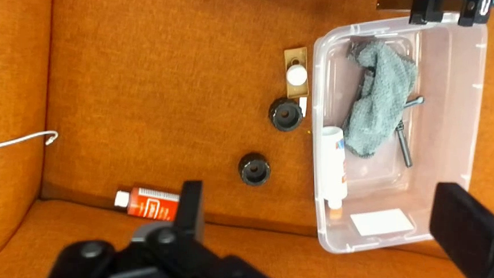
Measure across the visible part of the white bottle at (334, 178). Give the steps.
True size ≈ 16.7 cm
Edge pixels: (333, 126), (335, 216)
Size in pixels = √((335 - 333)² + (216 - 126)²) = 90 px
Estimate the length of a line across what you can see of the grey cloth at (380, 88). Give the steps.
True size ≈ 20.4 cm
Edge pixels: (377, 150), (384, 42)
Size in pixels = √((384 - 377)² + (150 - 42)²) = 108 px
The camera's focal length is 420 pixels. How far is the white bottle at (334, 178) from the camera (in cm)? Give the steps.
Distance = focal length · true size / size in pixels = 420 · 16.7 / 90 = 77.9 cm
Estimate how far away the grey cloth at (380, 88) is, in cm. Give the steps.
Distance = focal length · true size / size in pixels = 420 · 20.4 / 108 = 79.3 cm
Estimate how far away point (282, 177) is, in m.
0.856
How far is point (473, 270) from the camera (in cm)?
13.4
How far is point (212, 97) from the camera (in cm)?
77.7
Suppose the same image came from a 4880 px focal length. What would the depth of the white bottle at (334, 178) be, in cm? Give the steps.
Distance = focal length · true size / size in pixels = 4880 · 16.7 / 90 = 905.5 cm
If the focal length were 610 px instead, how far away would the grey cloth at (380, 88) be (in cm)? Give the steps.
Distance = focal length · true size / size in pixels = 610 · 20.4 / 108 = 115.2 cm
